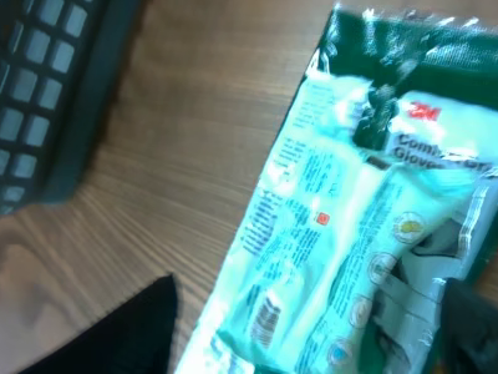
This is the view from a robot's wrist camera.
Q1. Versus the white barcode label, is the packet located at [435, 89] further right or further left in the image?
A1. right

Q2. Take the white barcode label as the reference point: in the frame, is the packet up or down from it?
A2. up

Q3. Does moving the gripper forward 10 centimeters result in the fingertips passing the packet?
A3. no

